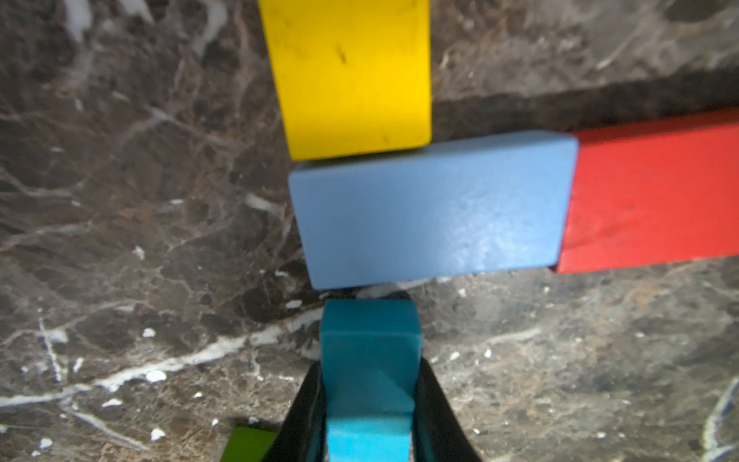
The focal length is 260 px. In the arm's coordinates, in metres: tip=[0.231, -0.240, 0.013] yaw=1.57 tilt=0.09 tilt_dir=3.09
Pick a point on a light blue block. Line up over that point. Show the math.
Light blue block: at (432, 209)
Where the gripper would land: (363, 370)
Gap right in the image ≈ 0.015 m
Gap up in the image ≈ 0.064 m
Image right, in the arm's axes = (cos(yaw), sin(yaw)) = (cos(1.57), sin(1.57)) = (0.001, 1.000)
Image up, in the arm's axes = (-sin(yaw), cos(yaw)) = (-1.000, 0.001)
Move = gap right · image right + gap up · image up = 0.015 · (0.001, 1.000) + 0.064 · (-1.000, 0.001) = (-0.064, 0.015) m
Goal = tip + move = (0.231, -0.240) + (-0.064, 0.015) = (0.167, -0.225) m
Length of the move = √((-0.064)² + 0.015²) = 0.066 m
Lined up already (within 0.02 m)? 0.066 ≥ 0.02, so no
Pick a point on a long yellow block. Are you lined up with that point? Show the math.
Long yellow block: at (347, 72)
Where the gripper would land: (363, 370)
Gap right in the image ≈ -0.003 m
Gap up in the image ≈ 0.089 m
Image right, in the arm's axes = (cos(yaw), sin(yaw)) = (cos(1.57), sin(1.57)) = (0.001, 1.000)
Image up, in the arm's axes = (-sin(yaw), cos(yaw)) = (-1.000, 0.001)
Move = gap right · image right + gap up · image up = -0.003 · (0.001, 1.000) + 0.089 · (-1.000, 0.001) = (-0.089, -0.003) m
Goal = tip + move = (0.231, -0.240) + (-0.089, -0.003) = (0.142, -0.243) m
Length of the move = √((-0.089)² + (-0.003)²) = 0.089 m
Lined up (within 0.02 m)? 0.089 ≥ 0.02, so no
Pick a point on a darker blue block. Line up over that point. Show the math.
Darker blue block: at (369, 343)
Where the gripper would land: (363, 370)
Gap right in the image ≈ 0.002 m
Gap up in the image ≈ 0.025 m
Image right, in the arm's axes = (cos(yaw), sin(yaw)) = (cos(1.57), sin(1.57)) = (0.001, 1.000)
Image up, in the arm's axes = (-sin(yaw), cos(yaw)) = (-1.000, 0.001)
Move = gap right · image right + gap up · image up = 0.002 · (0.001, 1.000) + 0.025 · (-1.000, 0.001) = (-0.025, 0.002) m
Goal = tip + move = (0.231, -0.240) + (-0.025, 0.002) = (0.206, -0.238) m
Length of the move = √((-0.025)² + 0.002²) = 0.025 m
Lined up already (within 0.02 m)? 0.025 ≥ 0.02, so no
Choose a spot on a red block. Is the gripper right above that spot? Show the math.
Red block: at (656, 195)
Where the gripper would land: (363, 370)
Gap right in the image ≈ 0.062 m
Gap up in the image ≈ 0.067 m
Image right, in the arm's axes = (cos(yaw), sin(yaw)) = (cos(1.57), sin(1.57)) = (0.001, 1.000)
Image up, in the arm's axes = (-sin(yaw), cos(yaw)) = (-1.000, 0.001)
Move = gap right · image right + gap up · image up = 0.062 · (0.001, 1.000) + 0.067 · (-1.000, 0.001) = (-0.067, 0.062) m
Goal = tip + move = (0.231, -0.240) + (-0.067, 0.062) = (0.164, -0.178) m
Length of the move = √((-0.067)² + 0.062²) = 0.091 m
Lined up (within 0.02 m)? 0.091 ≥ 0.02, so no
